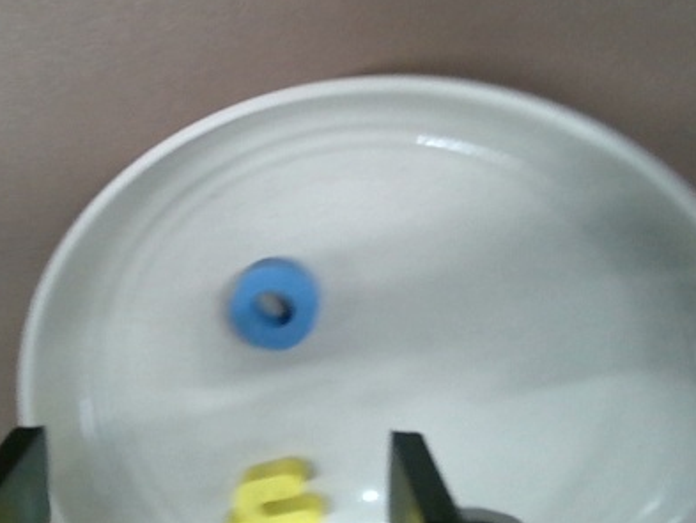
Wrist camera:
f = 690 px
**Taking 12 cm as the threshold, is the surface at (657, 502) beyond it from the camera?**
Yep.

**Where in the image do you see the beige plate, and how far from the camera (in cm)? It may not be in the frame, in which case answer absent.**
(548, 311), 19 cm

